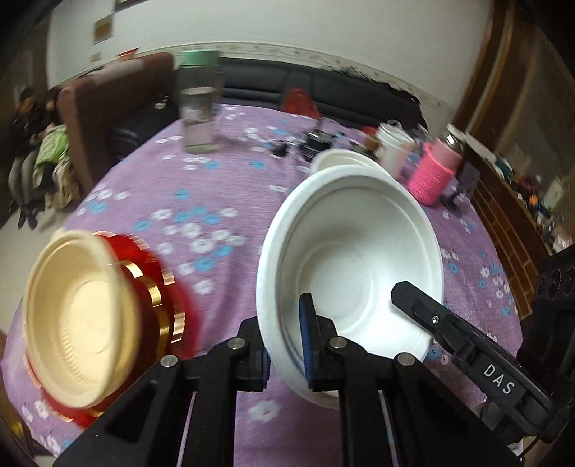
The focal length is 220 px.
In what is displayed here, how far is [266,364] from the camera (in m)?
0.073

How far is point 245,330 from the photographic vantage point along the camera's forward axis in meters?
0.089

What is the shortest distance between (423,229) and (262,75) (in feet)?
4.830

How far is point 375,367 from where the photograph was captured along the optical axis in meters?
0.069

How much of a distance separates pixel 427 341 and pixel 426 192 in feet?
1.269

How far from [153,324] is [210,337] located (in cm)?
5.6

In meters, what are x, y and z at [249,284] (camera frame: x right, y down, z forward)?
(-0.041, 0.046, 0.235)

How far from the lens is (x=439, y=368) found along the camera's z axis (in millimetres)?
198

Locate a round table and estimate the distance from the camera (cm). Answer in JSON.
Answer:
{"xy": [223, 187], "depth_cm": 33.1}

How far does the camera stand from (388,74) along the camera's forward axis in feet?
3.796

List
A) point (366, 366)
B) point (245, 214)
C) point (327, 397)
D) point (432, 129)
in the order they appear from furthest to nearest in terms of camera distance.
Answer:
point (432, 129)
point (245, 214)
point (327, 397)
point (366, 366)

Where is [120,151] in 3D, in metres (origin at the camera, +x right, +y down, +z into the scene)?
(-0.972, -0.530, 0.936)

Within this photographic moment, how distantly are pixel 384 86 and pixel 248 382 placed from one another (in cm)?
174.5

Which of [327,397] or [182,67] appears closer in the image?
[327,397]

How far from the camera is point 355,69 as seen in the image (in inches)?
46.52

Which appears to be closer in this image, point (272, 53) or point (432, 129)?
point (272, 53)

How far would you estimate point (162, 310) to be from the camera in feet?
0.555

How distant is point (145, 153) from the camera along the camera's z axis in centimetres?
35.4
